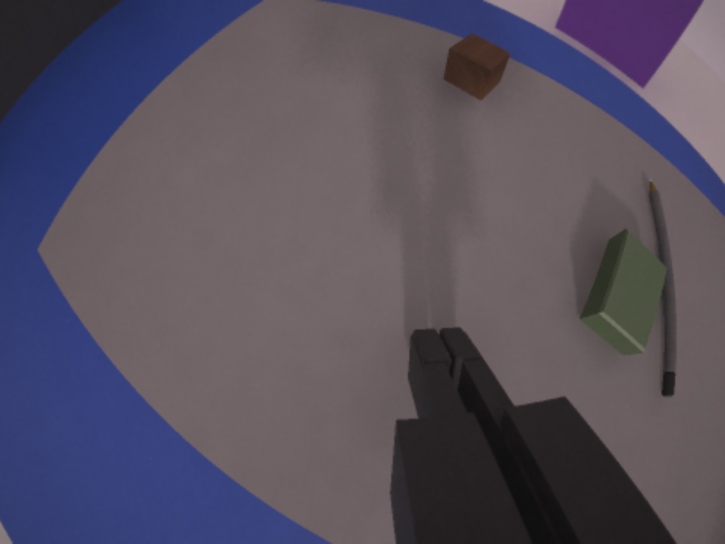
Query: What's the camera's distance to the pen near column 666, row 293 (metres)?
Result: 0.118 m
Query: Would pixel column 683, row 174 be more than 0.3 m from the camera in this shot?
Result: nope
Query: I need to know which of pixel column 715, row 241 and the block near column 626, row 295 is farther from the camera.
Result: pixel column 715, row 241
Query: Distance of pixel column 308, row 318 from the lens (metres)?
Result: 0.129 m
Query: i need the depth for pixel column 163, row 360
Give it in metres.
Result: 0.125 m
